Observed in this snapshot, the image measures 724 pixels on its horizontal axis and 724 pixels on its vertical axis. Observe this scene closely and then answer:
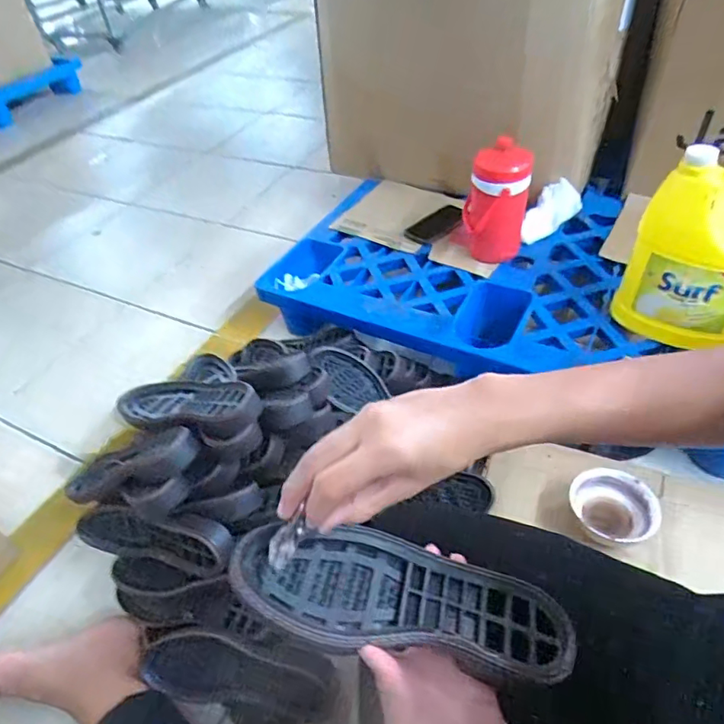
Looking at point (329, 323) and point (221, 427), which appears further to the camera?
point (329, 323)

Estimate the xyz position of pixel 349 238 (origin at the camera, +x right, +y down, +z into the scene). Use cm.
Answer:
(-3.0, -29.2, 122.3)

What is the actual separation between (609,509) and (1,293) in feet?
5.41

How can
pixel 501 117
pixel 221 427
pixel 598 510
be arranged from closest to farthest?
pixel 221 427 → pixel 598 510 → pixel 501 117

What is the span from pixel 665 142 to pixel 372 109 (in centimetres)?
70.5

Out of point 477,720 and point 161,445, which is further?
point 161,445

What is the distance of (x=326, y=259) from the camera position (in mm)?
1237

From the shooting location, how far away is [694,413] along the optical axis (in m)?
0.36

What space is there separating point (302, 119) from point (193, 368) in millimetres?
1638

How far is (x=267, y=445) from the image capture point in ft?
2.44

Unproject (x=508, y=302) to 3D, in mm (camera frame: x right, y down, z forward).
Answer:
(291, -117, 1025)

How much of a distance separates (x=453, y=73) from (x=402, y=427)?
3.824 ft

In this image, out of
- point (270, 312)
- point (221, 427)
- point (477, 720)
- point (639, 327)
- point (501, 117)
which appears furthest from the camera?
point (501, 117)

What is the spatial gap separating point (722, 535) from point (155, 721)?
81.5cm

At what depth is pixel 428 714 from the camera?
0.34 m

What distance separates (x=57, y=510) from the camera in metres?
0.91

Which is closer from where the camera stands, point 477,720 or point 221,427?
point 477,720

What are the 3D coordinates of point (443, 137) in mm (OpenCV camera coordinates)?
(224, -619, 1424)

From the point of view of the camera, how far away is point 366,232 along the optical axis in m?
1.24

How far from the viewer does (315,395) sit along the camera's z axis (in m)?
0.78

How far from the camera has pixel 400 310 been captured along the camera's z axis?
1.02 m

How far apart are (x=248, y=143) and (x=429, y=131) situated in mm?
789

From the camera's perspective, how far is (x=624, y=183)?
122.2cm
